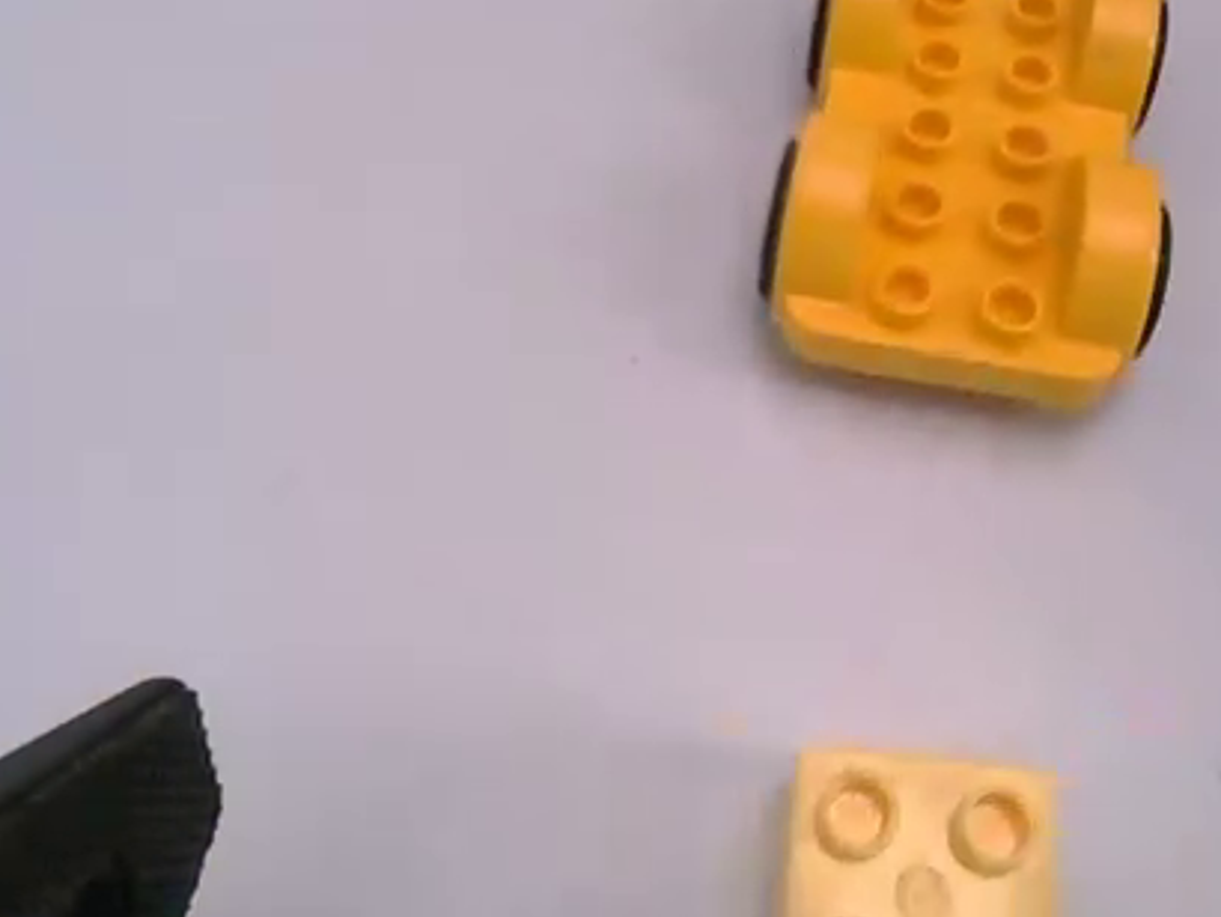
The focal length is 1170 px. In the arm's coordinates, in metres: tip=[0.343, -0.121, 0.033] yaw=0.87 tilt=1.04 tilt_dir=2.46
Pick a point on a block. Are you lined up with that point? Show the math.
Block: at (921, 888)
Spot straight below the gripper: (791, 848)
Offset right in the picture ≈ 0.016 m
Offset up in the picture ≈ -0.005 m
Picture right, in the arm's axes = (cos(yaw), sin(yaw)) = (cos(0.87), sin(0.87)) = (0.645, 0.764)
Picture up, in the arm's axes = (-sin(yaw), cos(yaw)) = (-0.764, 0.645)
Move = offset right × picture right + offset up × picture up = 0.016 × (0.645, 0.764) + (-0.005) × (-0.764, 0.645) = (0.014, 0.009) m
Target = tip + move = (0.343, -0.121) + (0.014, 0.009) = (0.357, -0.112) m
Length of the move = √(0.014² + 0.009²) = 0.017 m
Lined up (within 0.02 m)? 0.017 < 0.02, so yes
